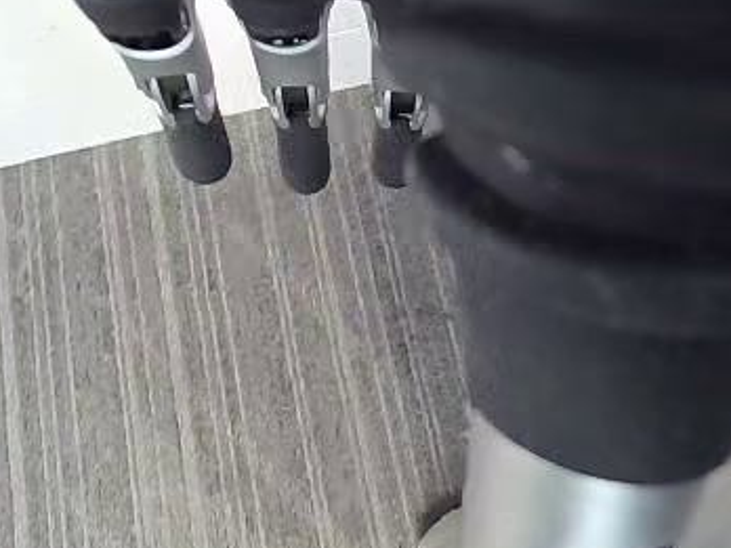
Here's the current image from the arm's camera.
Find the distance between the spot at pixel (324, 404) and the camera.
[A] 190.3 centimeters
[B] 111.2 centimeters
[C] 65.0 centimeters
Answer: C
Estimate the camera's range to the grey wood-grain floor at (72, 402).
[A] 68.9 centimeters
[B] 119.5 centimeters
[C] 207.0 centimeters
[D] 358.7 centimeters
Answer: A
Please tell me the depth of the spot at pixel (645, 429) as seen from the camera.
[A] 6.6 centimeters
[B] 9.3 centimeters
[C] 13.1 centimeters
Answer: A
How far is the spot at pixel (120, 446) from me, looking through this camera?
[A] 189.8 centimeters
[B] 112.9 centimeters
[C] 67.2 centimeters
Answer: C
In this image, which is closer: the spot at pixel (639, 248) or the spot at pixel (183, 523)?
[A] the spot at pixel (183, 523)
[B] the spot at pixel (639, 248)
Answer: B
farther from camera: the spot at pixel (521, 542) or the spot at pixel (723, 175)?
[A] the spot at pixel (723, 175)
[B] the spot at pixel (521, 542)
Answer: B
